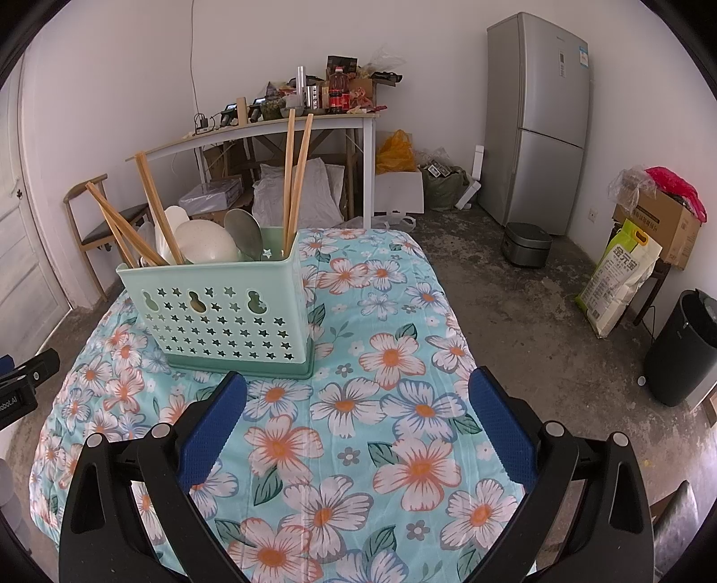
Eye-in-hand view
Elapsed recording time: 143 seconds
Measure how far the chopsticks near (300,178) and the metal spoon near (244,236) are from each other. (Unit: millimetres) Answer: 71 mm.
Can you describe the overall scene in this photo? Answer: A gripper reaches toward a table covered with a floral cloth, where a pale green perforated basket holds several utensils. Behind it is a room with white walls and a bare, worn floor, containing a cluttered table, a refrigerator, and assorted boxes and bags.
Compute the norm of the vector from the white spoon near (206,245) to the fridge near (538,121). (Unit: millimetres) Answer: 1960 mm.
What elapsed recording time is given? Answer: 143 seconds
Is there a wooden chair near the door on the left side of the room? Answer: Yes, a wooden chair stands near the door.
